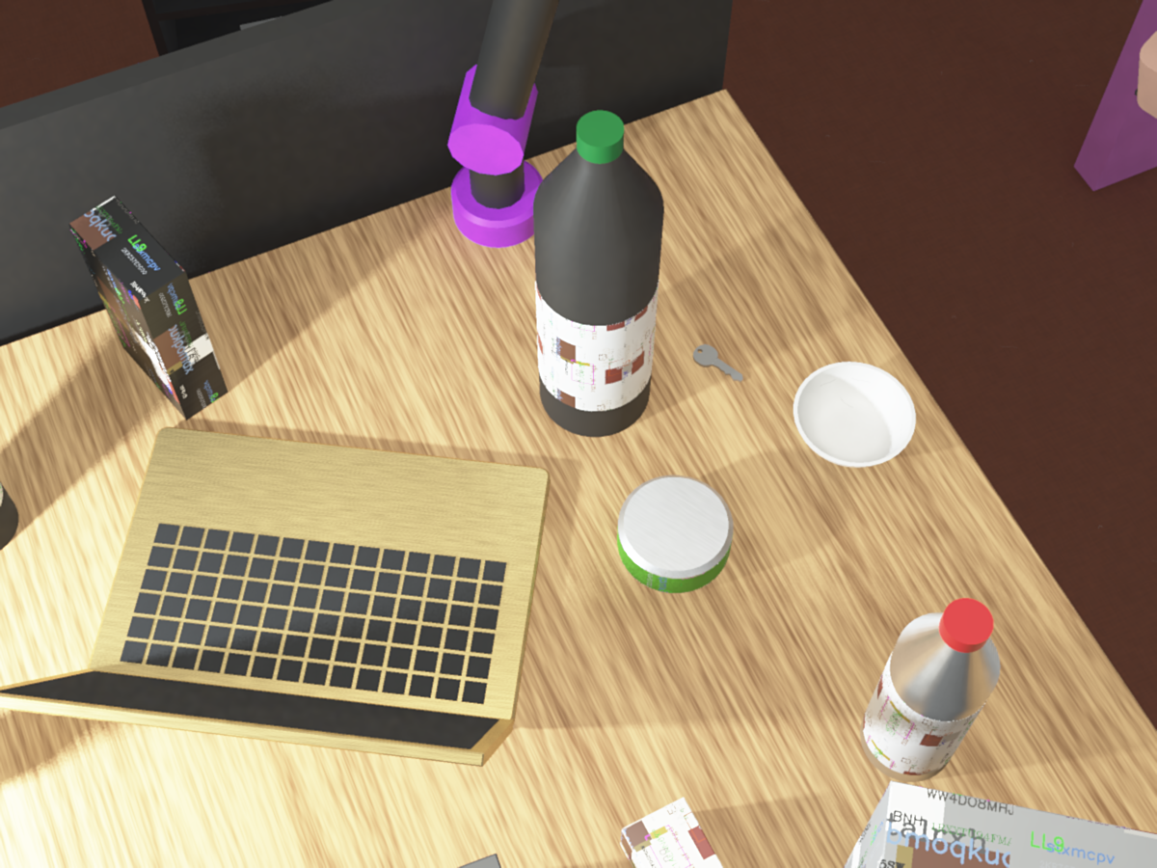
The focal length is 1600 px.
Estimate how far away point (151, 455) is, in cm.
122.8
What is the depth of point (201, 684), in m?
1.122
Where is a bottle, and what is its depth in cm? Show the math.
Position in the image: (597, 282)
Opposite edges: (535, 273), (659, 273)
Size in pixels = 659 - 535 = 124 px
Actual size: about 8.5 cm
Distance from the camera = focal length * actual size / size in pixels = 1600 * 8.5 / 124 = 109.7 cm
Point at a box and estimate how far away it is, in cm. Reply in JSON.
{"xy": [149, 306], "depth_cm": 112.8}
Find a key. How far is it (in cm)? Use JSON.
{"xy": [713, 360], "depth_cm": 128.3}
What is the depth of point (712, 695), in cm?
114.4
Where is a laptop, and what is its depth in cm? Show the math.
Position in the image: (315, 599)
Opposite edges: (116, 569), (530, 619)
Size in pixels = sqrt((530 - 116)^2 + (619 - 569)^2) = 417 px
Actual size: about 30.8 cm
Distance from the camera = focal length * actual size / size in pixels = 1600 * 30.8 / 417 = 118.2 cm
